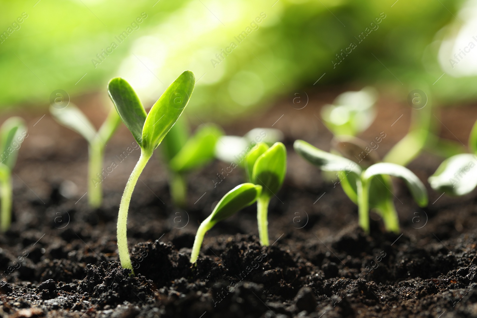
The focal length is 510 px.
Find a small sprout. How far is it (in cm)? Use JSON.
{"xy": [145, 135], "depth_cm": 17.8}
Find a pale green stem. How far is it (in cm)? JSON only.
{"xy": [125, 209], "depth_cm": 18.3}
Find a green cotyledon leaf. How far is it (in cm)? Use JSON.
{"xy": [167, 110], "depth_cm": 17.9}
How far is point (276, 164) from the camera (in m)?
0.195
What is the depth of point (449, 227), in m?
0.246
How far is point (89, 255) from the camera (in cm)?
21.1
